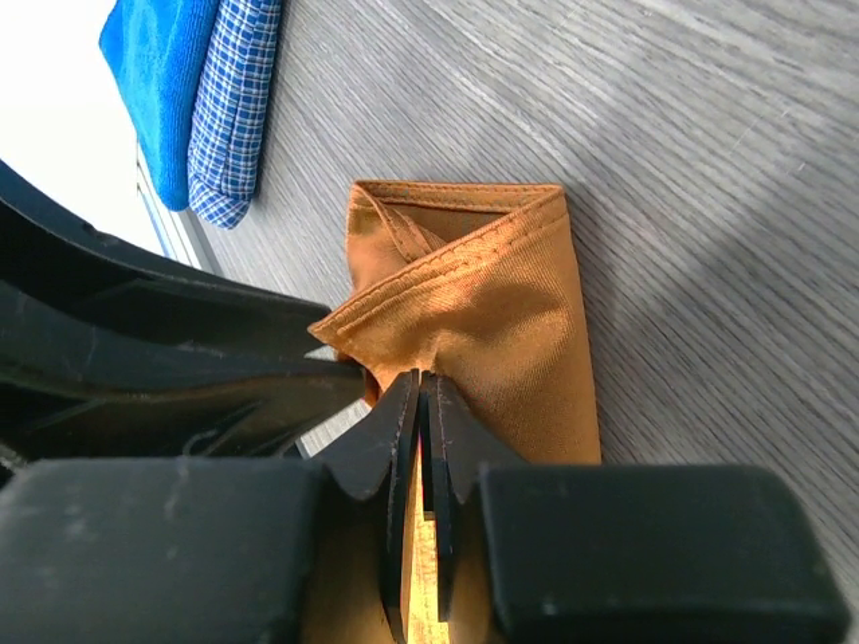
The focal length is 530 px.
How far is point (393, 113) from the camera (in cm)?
18.0
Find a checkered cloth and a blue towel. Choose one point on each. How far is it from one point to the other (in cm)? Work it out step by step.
Checkered cloth: at (228, 120), depth ≈ 25.1 cm
Blue towel: at (153, 40), depth ≈ 26.9 cm
Gap in the image plane ≈ 6.7 cm
Depth gap = 26.9 − 25.1 = 1.8 cm
Distance = √(gap in the image plane² + depth gap²) = √(6.7² + 1.8²) = 6.9 cm
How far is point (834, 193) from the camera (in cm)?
8.6
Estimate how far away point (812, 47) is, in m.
0.085
